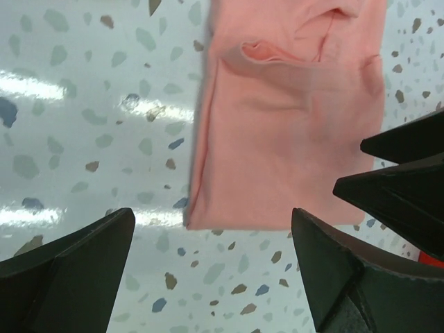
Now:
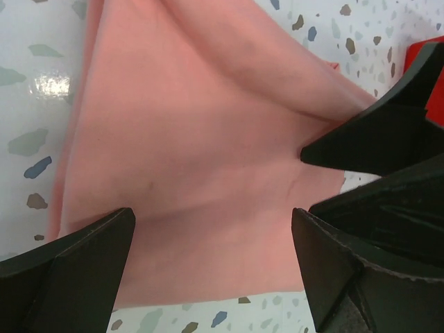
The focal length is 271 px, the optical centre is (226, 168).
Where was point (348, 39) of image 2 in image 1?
[398, 91]
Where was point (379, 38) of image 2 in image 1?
[428, 93]
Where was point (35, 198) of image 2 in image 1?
[170, 162]
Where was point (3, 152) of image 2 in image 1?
[162, 130]
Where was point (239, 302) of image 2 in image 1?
[280, 282]
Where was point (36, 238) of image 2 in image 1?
[165, 186]
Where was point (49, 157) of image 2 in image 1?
[183, 139]
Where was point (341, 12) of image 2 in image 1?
[393, 70]
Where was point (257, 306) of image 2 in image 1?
[293, 292]
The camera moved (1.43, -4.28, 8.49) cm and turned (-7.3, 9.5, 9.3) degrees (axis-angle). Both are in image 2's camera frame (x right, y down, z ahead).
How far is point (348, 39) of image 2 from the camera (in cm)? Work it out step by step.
Match in image 1: (398, 91)
Lens distortion: small
Corrected for the turn = (398, 91) rotated by (7.3, -9.5, -9.3) degrees = (331, 37)
Shift in x = 331 - 348 = -17 px
Pixels from centre = 331 - 226 = 105 px
Depth = (focal length * move right - pixels from centre * move ahead) / shift = (271 * 1.43 - 105 * 8.49) / (-17) = (387.53 - 891.45) / (-17) = -503.92 / (-17) = 29.6 cm
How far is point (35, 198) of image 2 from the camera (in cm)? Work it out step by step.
Match in image 1: (170, 162)
Lens distortion: small
Corrected for the turn = (170, 162) rotated by (7.3, -9.5, -9.3) degrees = (117, 140)
Shift in x = 117 - 35 = 82 px
Pixels from centre = 117 - 226 = -109 px
Depth = (focal length * move right - pixels from centre * move ahead) / shift = (271 * 1.43 - (-109) * 8.49) / 82 = (387.53 - (-925.41)) / 82 = 1312.94 / 82 = 16.0 cm
